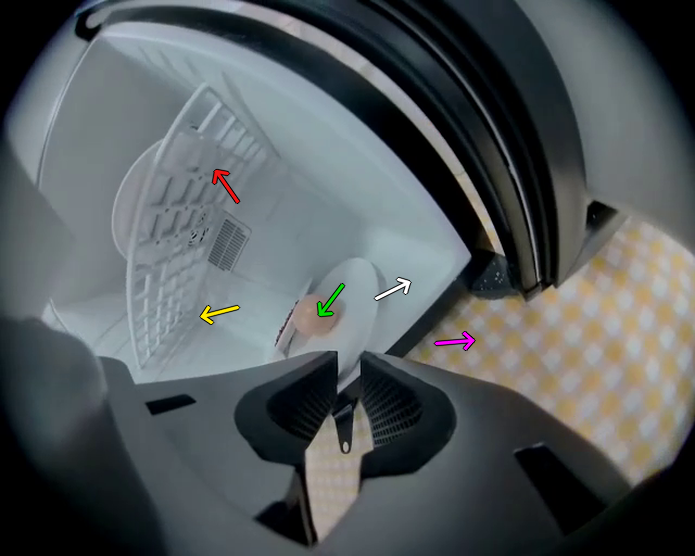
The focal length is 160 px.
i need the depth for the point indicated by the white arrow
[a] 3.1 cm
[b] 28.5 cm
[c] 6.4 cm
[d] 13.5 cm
[d]
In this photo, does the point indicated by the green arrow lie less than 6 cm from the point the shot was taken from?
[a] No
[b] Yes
[a]
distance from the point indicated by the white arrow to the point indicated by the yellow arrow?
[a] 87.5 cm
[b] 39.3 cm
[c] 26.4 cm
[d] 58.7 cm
[b]
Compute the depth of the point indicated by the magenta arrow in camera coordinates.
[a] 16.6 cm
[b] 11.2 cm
[b]
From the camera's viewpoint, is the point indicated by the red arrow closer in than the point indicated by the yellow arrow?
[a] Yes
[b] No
[a]
